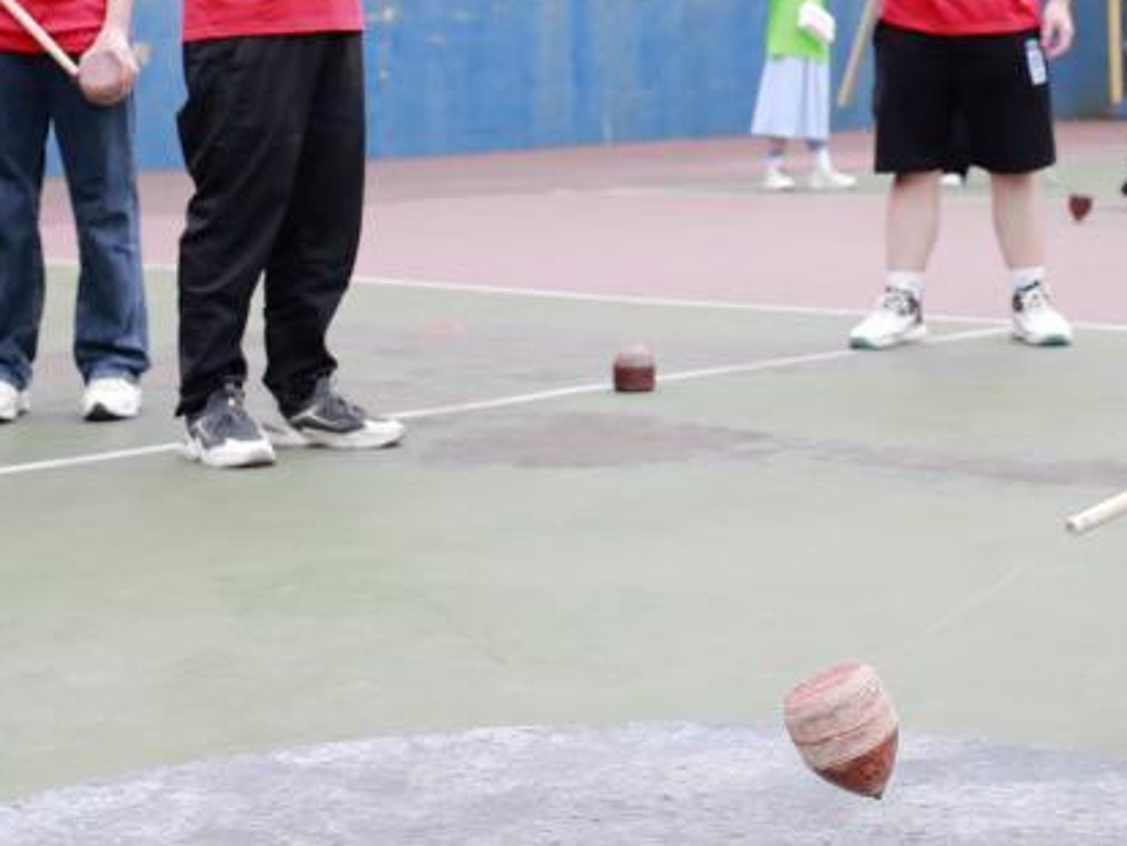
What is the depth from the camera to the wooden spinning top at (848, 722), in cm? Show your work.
Edges: (857, 662), (857, 795)
Physical size across the view ~ 16.5 cm
Size in pixels = 795 - 662 = 133 px
Focal length ~ 3080 px
Depth = focal length * physical size / size in pixels = 3080 * 16.5 / 133 = 382.1 cm
